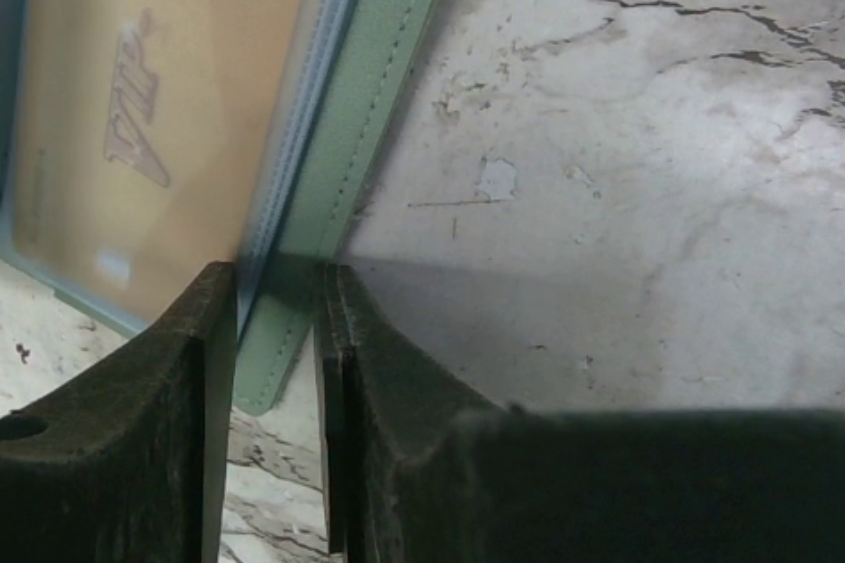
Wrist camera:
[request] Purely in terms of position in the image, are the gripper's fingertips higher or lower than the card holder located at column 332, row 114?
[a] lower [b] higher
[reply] a
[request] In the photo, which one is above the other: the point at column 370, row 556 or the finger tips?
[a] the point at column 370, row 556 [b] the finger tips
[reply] b
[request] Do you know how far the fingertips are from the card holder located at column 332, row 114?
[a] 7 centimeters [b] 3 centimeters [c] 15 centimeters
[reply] b
